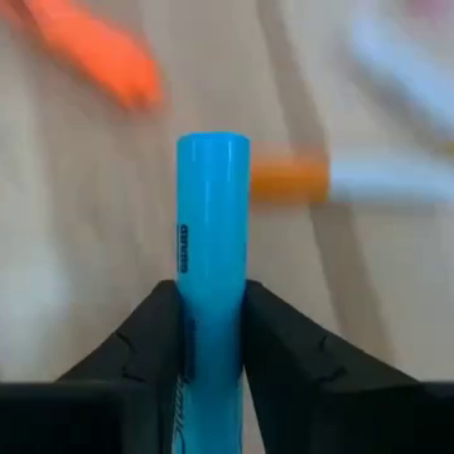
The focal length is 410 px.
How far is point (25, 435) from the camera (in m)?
0.04
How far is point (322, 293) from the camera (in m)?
0.14
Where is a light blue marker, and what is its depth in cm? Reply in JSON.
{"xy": [212, 240], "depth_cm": 9.2}
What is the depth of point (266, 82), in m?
0.15
